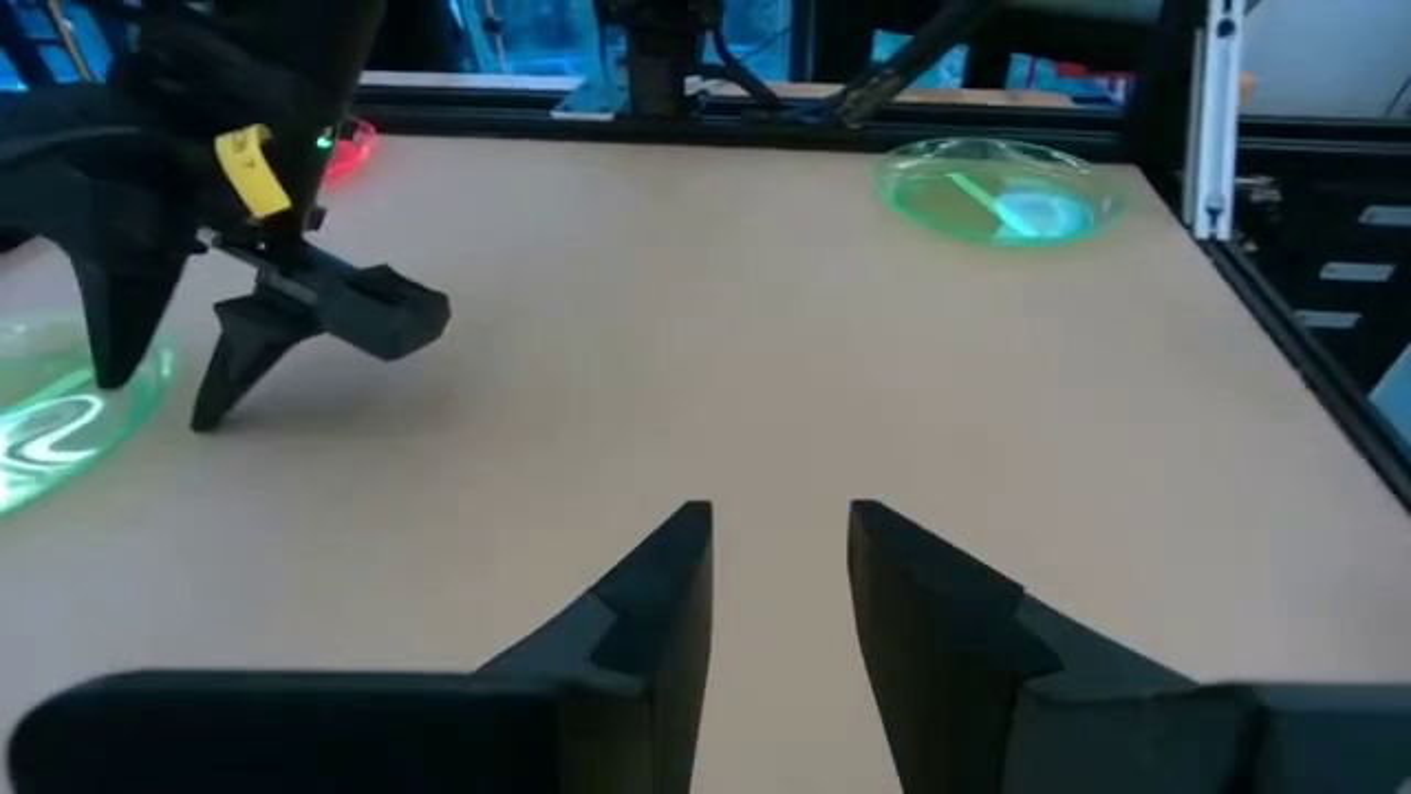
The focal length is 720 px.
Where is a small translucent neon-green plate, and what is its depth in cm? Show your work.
Pixel: (1006, 195)
Edges: (880, 192), (1116, 192)
Size in the image = 1116 - 880 = 236 px
Actual size ≈ 16.3 cm
Distance from the camera = focal length * actual size / size in the image = 720 * 16.3 / 236 = 49.7 cm
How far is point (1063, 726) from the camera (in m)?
0.052
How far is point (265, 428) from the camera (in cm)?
31.4
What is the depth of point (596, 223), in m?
0.459
